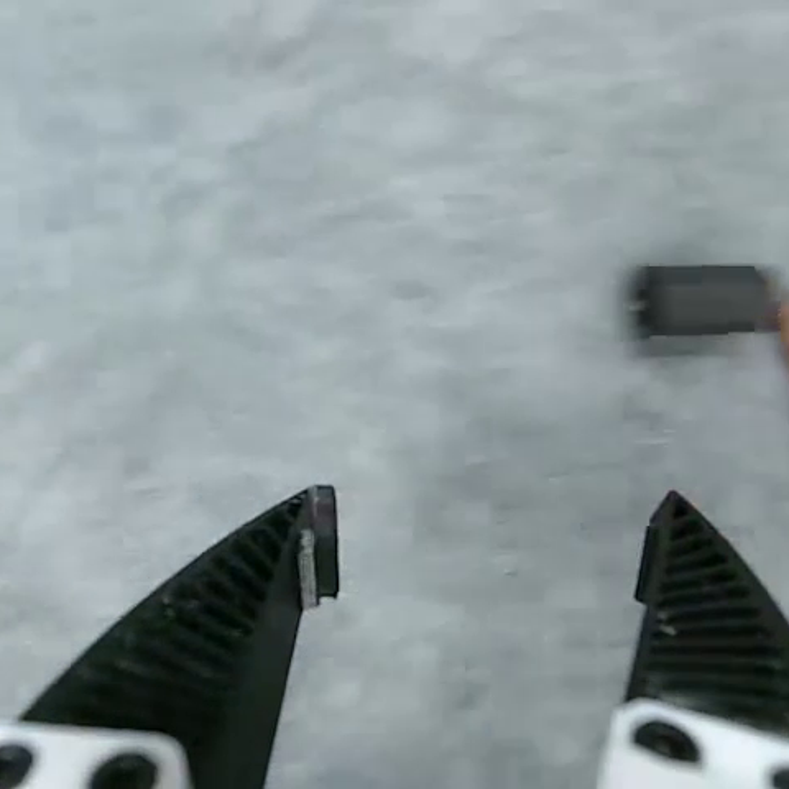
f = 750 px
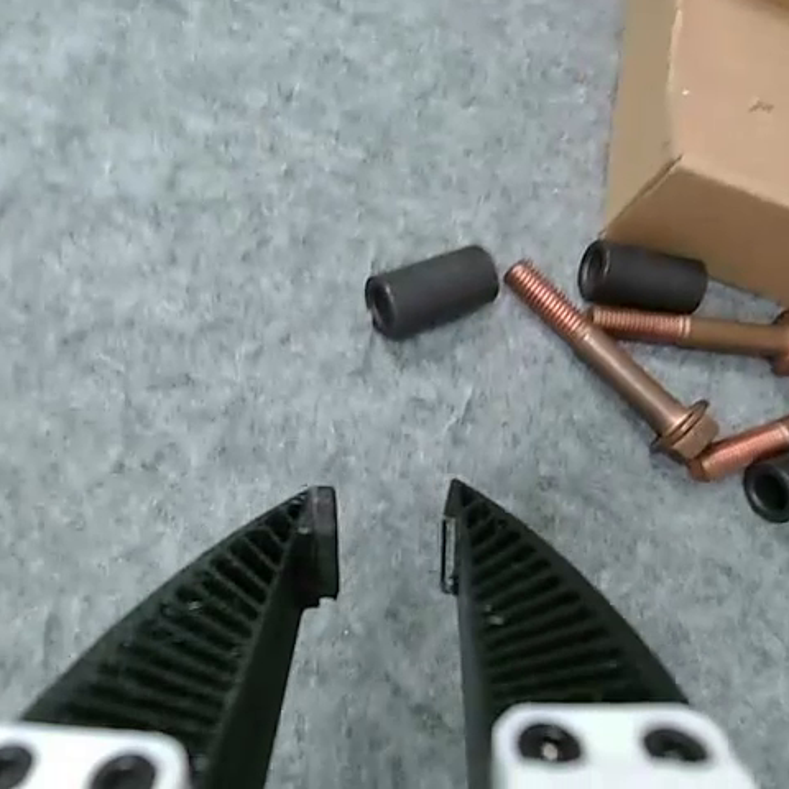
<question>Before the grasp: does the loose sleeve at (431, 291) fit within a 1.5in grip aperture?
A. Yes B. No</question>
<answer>A</answer>
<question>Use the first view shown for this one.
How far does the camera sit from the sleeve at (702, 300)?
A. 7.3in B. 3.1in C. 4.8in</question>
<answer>A</answer>
